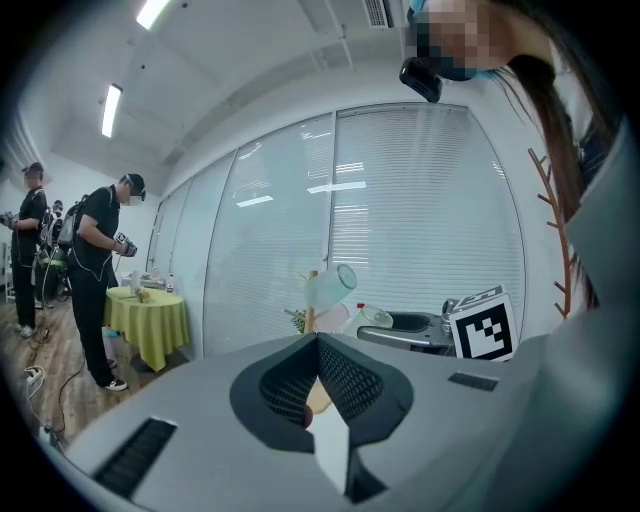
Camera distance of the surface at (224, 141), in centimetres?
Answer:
151.1 centimetres
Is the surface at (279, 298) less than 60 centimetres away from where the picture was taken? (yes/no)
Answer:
No
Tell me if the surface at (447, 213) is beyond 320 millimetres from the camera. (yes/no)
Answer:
Yes
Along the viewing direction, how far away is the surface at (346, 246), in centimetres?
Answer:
77.1 centimetres
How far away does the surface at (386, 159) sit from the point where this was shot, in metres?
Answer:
0.762 metres
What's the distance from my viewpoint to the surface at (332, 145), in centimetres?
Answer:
88.4 centimetres
